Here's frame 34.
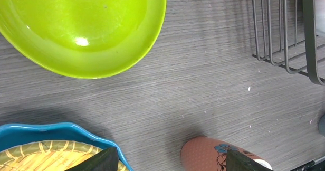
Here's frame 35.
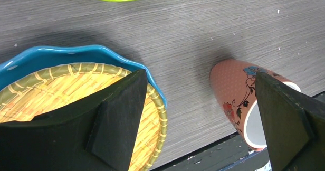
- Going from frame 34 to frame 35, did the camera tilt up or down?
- down
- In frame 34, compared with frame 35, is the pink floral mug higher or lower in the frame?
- lower
